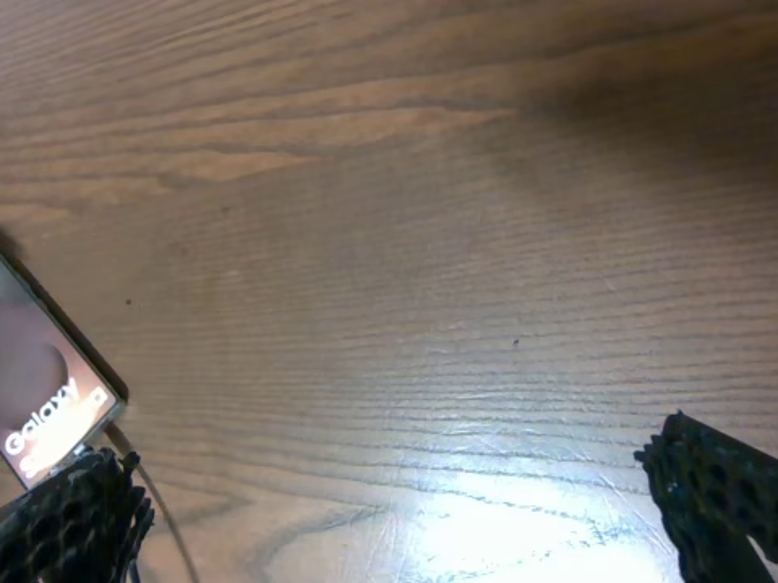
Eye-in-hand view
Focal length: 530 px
If you want to line up with the phone at x=42, y=391, is it a left or a right move? -> left
Looking down the gripper's axis, how far ahead of the tips is the phone at x=42, y=391? No need to be exact. Don't use digits. -> two hundred seven millimetres
